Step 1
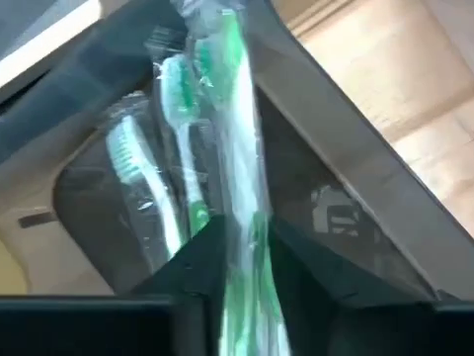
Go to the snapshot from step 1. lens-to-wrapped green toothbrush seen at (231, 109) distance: 11 cm.
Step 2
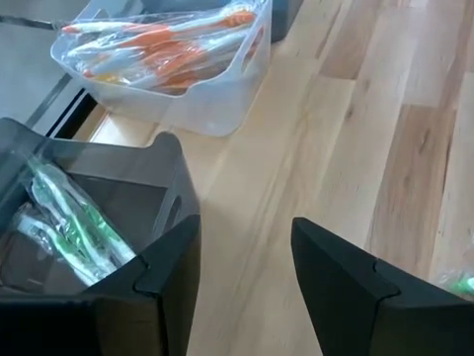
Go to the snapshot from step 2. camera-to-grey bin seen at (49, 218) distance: 28 cm.
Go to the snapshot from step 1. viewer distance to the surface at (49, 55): 14 cm.
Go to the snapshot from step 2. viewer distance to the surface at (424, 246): 24 cm.
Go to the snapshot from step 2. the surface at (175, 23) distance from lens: 30 cm.
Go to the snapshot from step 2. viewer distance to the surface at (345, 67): 33 cm.
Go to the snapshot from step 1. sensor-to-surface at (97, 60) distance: 14 cm.
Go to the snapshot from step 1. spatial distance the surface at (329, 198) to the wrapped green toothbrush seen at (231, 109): 6 cm.
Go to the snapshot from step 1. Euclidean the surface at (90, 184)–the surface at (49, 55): 6 cm.
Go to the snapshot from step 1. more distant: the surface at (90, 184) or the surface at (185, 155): The surface at (90, 184).
